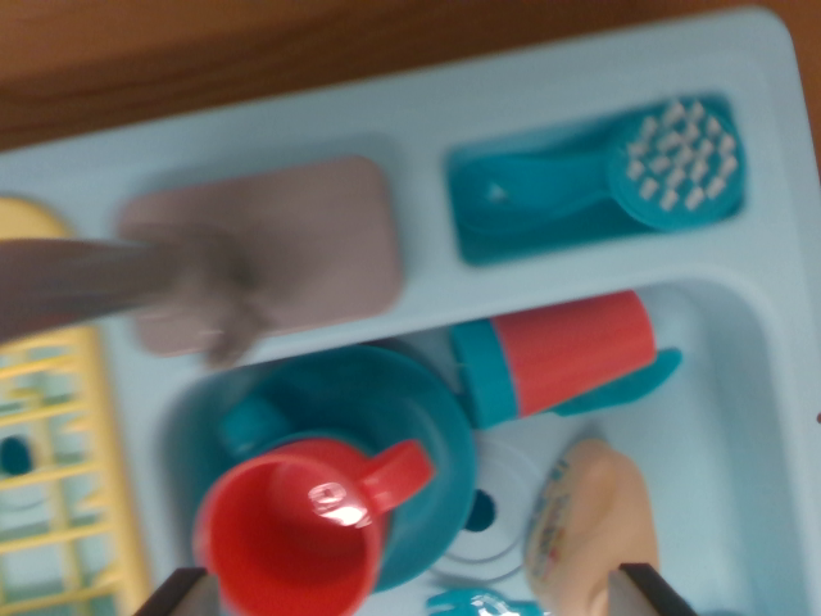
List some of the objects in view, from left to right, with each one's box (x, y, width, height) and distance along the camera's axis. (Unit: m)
- yellow dish rack: [0, 198, 150, 418], 0.310 m
- light blue toy sink: [0, 10, 821, 606], 0.301 m
- red toy cup: [195, 438, 239, 178], 0.285 m
- teal plastic utensil: [452, 99, 293, 136], 0.236 m
- red toy cup: [452, 291, 205, 136], 0.274 m
- beige plastic bottle: [525, 439, 134, 177], 0.258 m
- teal plastic utensil: [550, 349, 132, 67], 0.310 m

